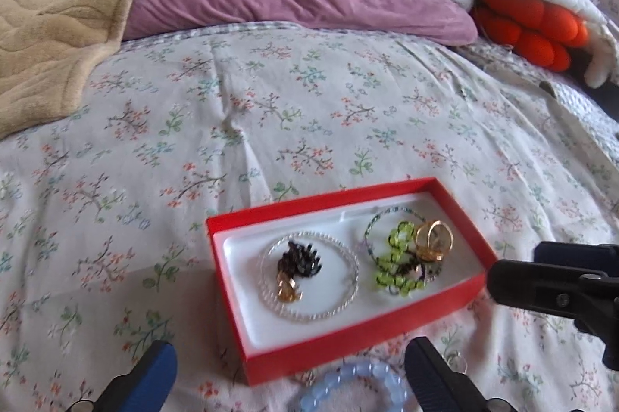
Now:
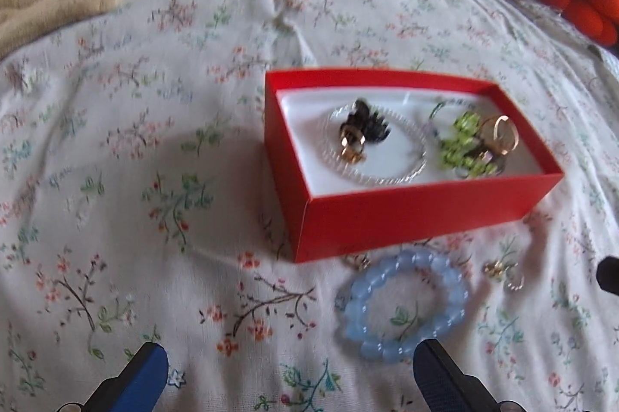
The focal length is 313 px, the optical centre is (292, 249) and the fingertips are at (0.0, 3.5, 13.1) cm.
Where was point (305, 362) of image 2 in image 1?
out of view
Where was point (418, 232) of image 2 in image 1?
[358, 346]
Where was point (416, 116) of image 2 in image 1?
[352, 234]
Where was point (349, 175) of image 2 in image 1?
[286, 315]
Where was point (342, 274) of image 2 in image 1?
[291, 391]
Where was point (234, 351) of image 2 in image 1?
out of view
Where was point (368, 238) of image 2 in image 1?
[308, 363]
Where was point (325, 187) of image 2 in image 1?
[263, 334]
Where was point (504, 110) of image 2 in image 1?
[443, 205]
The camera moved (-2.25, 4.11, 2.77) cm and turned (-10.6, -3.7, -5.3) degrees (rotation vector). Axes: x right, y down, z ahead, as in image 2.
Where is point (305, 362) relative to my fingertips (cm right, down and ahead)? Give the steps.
Match in image 1: out of view, so can't triangulate
Estimated depth: about 14.3 cm
Right of the camera: about 0.6 cm
Down from the camera: about 5.4 cm
Offset = (right, down, depth) - fingertips = (0.6, 5.4, 14.3) - (0.0, 3.5, 13.1) = (0.6, 1.9, 1.2) cm
If I closed now, would that point be between the fingertips? no
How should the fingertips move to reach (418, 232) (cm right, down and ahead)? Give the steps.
Match in image 1: (358, 346)
Lens distortion: too large to triangulate
Estimated depth: about 16.4 cm
Right of the camera: about 7.0 cm
Down from the camera: about -0.9 cm
Offset = (right, down, depth) - fingertips = (7.0, -0.9, 16.4) - (0.0, 3.5, 13.1) = (7.0, -4.4, 3.3) cm
If I closed now, would that point be between the fingertips? no
